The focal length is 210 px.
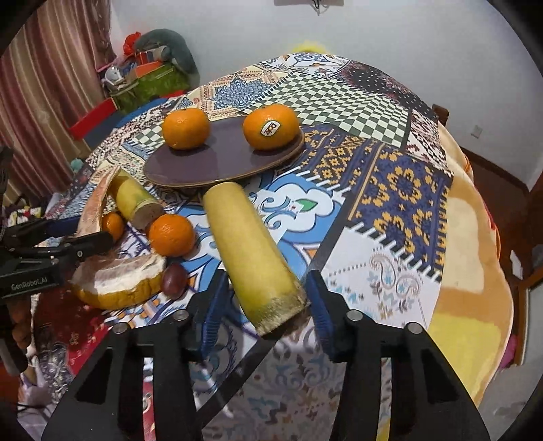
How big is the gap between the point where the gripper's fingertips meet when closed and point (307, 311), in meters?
0.031

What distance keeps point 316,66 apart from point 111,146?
0.496 meters

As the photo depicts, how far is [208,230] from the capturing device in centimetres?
16.8

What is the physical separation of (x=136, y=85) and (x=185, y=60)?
1.331 ft

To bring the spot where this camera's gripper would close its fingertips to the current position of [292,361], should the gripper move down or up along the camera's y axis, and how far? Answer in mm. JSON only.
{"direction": "down", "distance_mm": 38}

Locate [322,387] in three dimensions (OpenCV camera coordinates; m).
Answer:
(0.032, 0.090, 0.088)

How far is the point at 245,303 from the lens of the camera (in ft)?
0.344

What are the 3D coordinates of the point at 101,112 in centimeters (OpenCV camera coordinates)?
(-85.4, -59.1, 72.7)

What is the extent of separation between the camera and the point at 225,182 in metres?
0.158

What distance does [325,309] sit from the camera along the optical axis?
0.081 metres

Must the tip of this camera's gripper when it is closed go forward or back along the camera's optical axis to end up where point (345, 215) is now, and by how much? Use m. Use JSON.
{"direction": "forward", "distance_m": 0.024}

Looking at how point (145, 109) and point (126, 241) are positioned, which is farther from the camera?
point (145, 109)

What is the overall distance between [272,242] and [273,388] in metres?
0.086

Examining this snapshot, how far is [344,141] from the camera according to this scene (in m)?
0.225

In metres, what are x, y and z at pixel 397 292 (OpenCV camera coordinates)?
(0.090, 0.046, 0.117)

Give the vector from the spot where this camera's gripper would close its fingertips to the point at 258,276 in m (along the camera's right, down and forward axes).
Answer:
(-0.004, -0.010, -0.023)

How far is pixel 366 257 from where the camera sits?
0.131 meters

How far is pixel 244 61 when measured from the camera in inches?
44.33

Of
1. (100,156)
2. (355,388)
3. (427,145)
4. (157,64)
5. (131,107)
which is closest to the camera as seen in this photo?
(355,388)

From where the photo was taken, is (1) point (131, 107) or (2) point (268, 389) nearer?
(2) point (268, 389)

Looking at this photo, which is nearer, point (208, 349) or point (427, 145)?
point (208, 349)

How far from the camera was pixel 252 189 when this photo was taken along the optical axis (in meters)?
0.184

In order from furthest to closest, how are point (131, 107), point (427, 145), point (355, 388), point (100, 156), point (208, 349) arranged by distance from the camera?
1. point (131, 107)
2. point (100, 156)
3. point (427, 145)
4. point (208, 349)
5. point (355, 388)

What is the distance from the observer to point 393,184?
174 mm

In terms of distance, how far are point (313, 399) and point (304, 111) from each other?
34.9cm

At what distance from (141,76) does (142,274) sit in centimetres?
155.8

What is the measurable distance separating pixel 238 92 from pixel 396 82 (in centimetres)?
38.0
